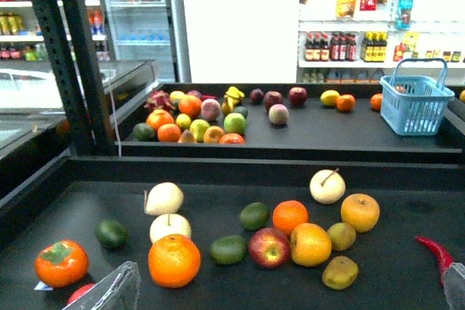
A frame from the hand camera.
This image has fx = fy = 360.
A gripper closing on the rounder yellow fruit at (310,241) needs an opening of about eighty-one millimetres.
